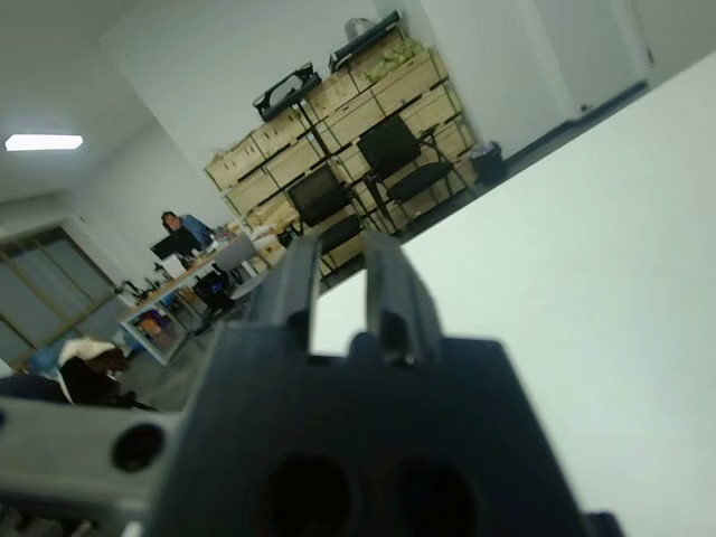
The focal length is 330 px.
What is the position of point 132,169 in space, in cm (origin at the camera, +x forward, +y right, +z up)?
(347.8, -217.1, 106.4)

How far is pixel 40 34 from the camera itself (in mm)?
1740

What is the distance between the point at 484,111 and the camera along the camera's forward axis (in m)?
2.043

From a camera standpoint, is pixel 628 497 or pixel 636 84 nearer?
pixel 628 497

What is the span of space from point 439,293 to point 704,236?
0.262 meters

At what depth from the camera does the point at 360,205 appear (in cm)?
227.6

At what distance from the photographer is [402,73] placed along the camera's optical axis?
203.2cm

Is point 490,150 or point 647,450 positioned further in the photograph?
point 490,150

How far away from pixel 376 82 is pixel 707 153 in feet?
6.576

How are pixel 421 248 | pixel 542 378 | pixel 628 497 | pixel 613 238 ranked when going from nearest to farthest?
1. pixel 628 497
2. pixel 542 378
3. pixel 613 238
4. pixel 421 248

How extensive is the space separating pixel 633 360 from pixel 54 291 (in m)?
4.812

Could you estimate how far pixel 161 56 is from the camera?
2065mm

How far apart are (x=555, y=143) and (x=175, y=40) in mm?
2467

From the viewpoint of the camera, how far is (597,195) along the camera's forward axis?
16.69 inches

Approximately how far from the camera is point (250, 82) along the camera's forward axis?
214.1 centimetres

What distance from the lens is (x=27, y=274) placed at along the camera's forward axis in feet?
11.442

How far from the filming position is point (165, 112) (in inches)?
85.87

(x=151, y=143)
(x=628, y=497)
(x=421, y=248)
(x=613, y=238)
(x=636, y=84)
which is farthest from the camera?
(x=151, y=143)

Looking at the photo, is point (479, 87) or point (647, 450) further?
point (479, 87)

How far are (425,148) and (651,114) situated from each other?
68.30 inches

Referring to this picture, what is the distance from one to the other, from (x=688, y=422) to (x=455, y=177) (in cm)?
220.3

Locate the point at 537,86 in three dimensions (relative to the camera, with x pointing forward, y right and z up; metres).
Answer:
(1.986, 1.206, 1.112)

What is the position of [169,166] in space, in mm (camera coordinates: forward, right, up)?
(3443, -1761, 1087)
